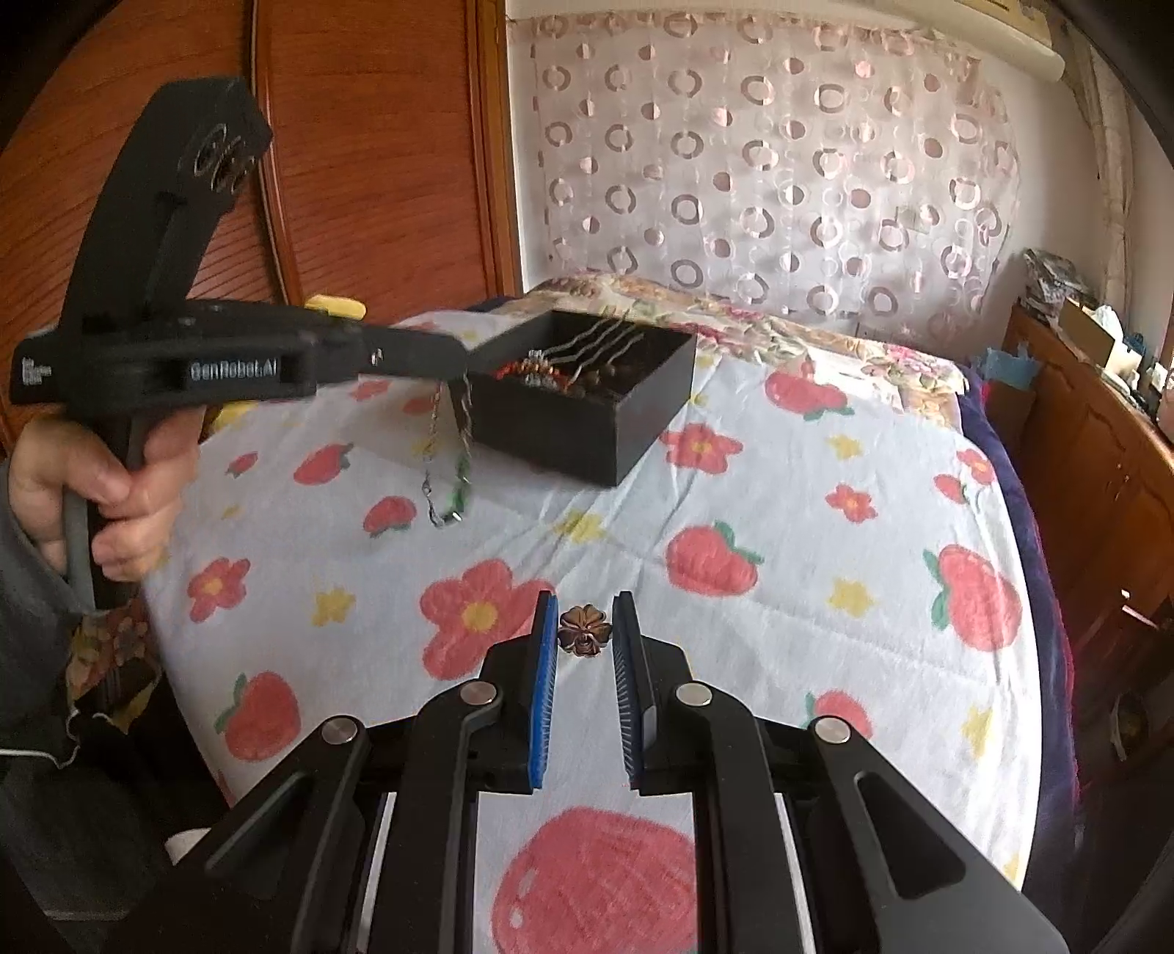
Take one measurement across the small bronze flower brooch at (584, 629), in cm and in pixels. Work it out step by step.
True size ≈ 1.5 cm
Opposite edges: (584, 605), (584, 657)
Apparent size = 657 − 605 = 52 px
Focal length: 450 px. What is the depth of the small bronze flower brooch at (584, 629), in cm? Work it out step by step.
Depth = focal length × true size ÷ apparent size = 450 × 1.5 ÷ 52 = 13.0 cm
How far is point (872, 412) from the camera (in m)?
0.330
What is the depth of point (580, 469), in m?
0.268
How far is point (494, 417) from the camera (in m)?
0.280
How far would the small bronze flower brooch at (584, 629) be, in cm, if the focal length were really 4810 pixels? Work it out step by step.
Depth = focal length × true size ÷ apparent size = 4810 × 1.5 ÷ 52 = 138.8 cm
